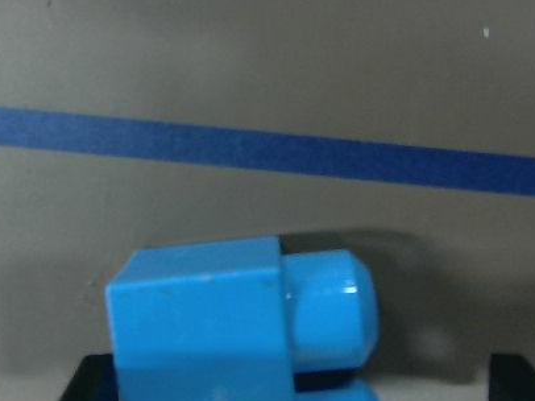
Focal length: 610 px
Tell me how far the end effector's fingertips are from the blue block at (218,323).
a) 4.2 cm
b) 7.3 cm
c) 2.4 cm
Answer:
a
